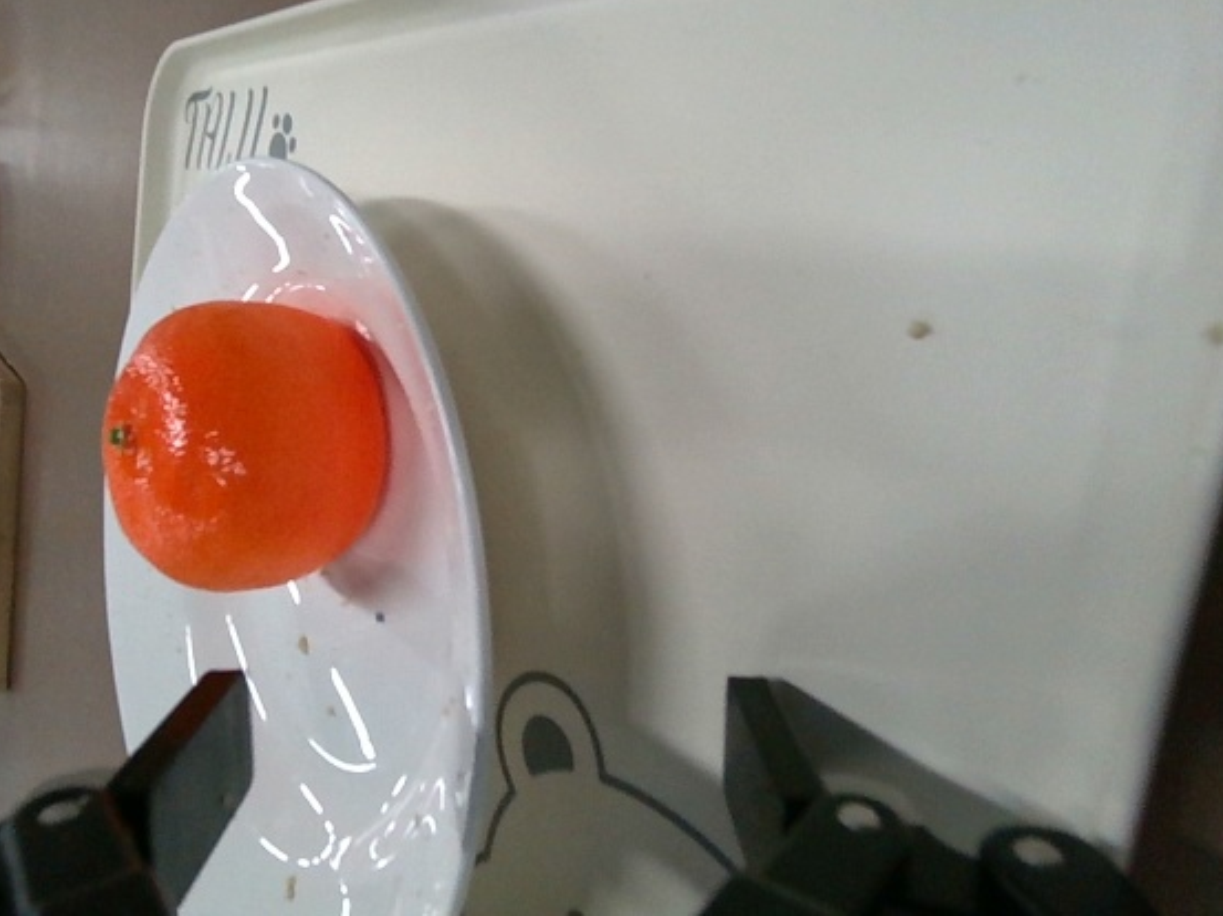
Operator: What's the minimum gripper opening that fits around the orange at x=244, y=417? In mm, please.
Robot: 65 mm
